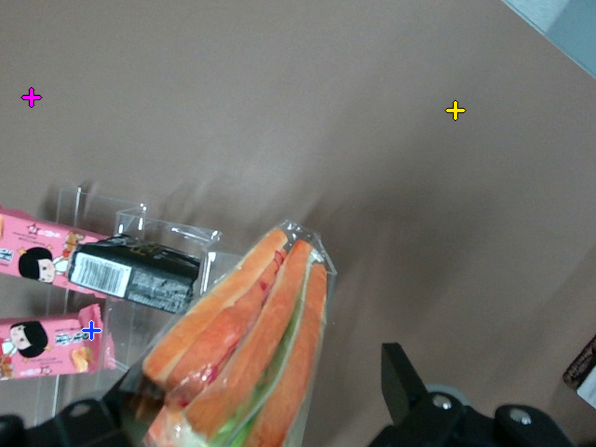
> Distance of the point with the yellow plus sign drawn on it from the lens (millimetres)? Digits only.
343
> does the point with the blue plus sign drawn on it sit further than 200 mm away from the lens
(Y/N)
Y
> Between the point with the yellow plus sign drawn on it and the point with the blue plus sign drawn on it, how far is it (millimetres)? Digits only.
386
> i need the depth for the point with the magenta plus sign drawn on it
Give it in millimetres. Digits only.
337
